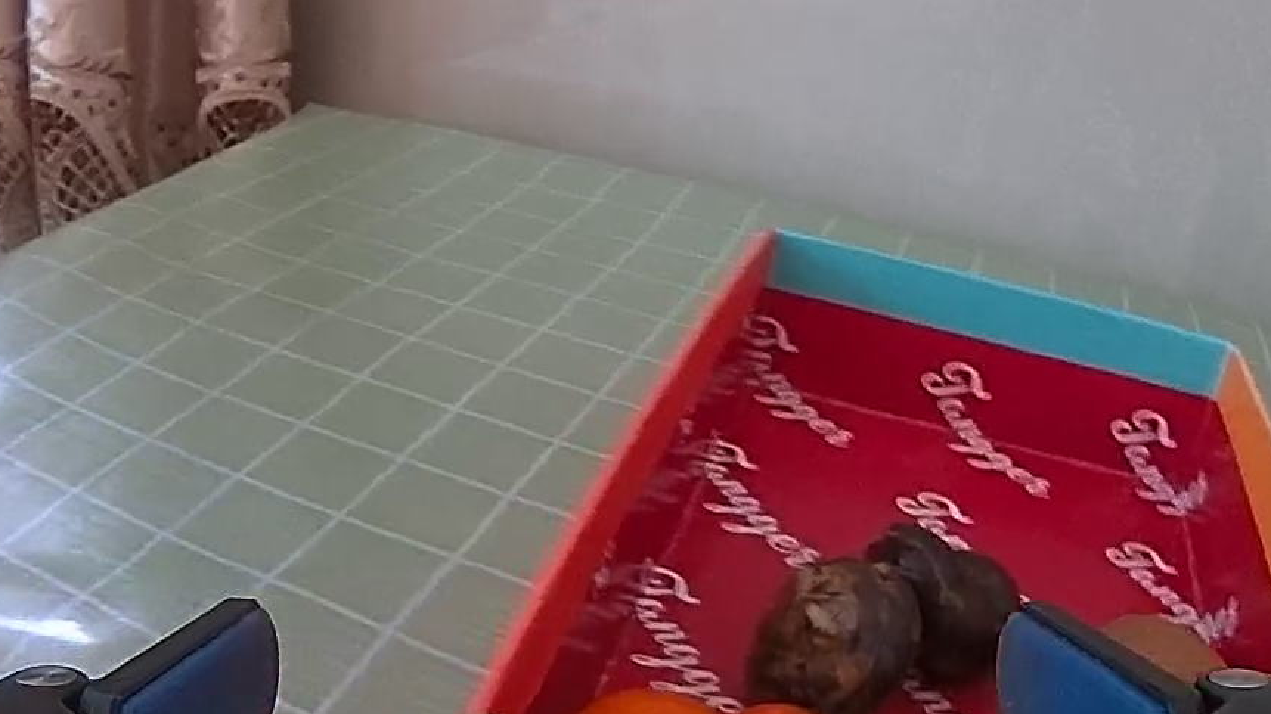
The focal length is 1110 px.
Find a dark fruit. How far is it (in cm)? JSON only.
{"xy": [834, 648], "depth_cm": 22.7}
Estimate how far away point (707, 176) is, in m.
0.629
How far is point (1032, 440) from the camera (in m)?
0.366
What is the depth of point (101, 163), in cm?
59.7
